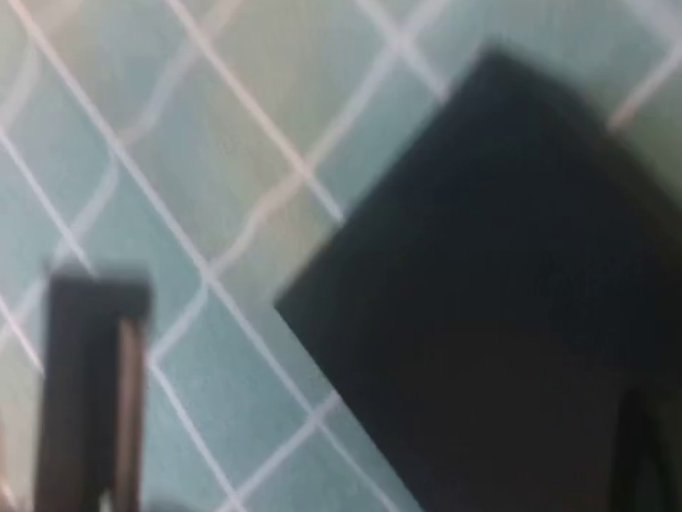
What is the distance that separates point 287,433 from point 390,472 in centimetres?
3.8

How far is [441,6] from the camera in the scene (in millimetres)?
250

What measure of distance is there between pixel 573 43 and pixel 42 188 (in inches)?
8.22

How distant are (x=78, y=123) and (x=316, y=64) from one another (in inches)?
4.23

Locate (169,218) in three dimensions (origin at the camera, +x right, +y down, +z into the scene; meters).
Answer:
(-0.059, -0.013, 0.304)

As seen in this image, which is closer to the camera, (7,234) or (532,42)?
(532,42)

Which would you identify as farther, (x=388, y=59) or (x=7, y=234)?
(x=7, y=234)

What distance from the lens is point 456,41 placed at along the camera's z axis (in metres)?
0.25

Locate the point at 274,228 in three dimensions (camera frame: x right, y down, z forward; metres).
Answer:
(-0.021, -0.009, 0.279)

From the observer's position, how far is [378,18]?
261mm

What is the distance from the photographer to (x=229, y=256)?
288mm

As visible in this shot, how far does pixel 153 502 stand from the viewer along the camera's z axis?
0.978ft

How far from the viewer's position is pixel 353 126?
264 mm

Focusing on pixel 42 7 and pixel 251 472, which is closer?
pixel 251 472

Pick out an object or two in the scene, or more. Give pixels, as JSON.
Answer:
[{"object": "black lid", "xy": [515, 289]}]

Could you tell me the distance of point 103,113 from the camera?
324 millimetres

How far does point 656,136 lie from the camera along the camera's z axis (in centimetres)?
21.6

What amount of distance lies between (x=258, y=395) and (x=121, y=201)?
9.1 cm
